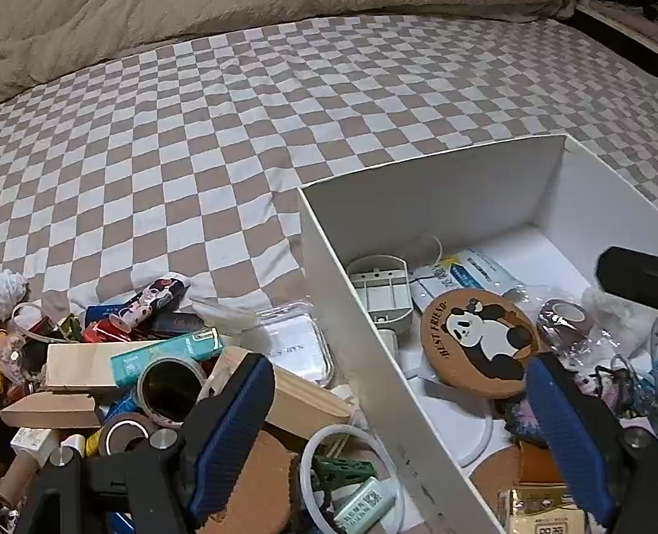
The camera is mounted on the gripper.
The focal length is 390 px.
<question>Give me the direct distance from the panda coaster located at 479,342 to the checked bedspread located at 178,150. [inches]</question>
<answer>Roughly 16.3 in in a straight line.</answer>
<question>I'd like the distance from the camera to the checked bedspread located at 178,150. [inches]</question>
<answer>About 18.2 in from the camera.</answer>
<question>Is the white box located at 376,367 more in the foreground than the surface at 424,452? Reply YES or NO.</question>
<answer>NO.</answer>
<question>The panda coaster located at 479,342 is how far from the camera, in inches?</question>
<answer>Approximately 10.2 in.</answer>
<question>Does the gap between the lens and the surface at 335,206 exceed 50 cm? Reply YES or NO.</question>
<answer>NO.</answer>
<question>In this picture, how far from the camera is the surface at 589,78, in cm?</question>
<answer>The surface at 589,78 sits about 67.7 cm away.</answer>
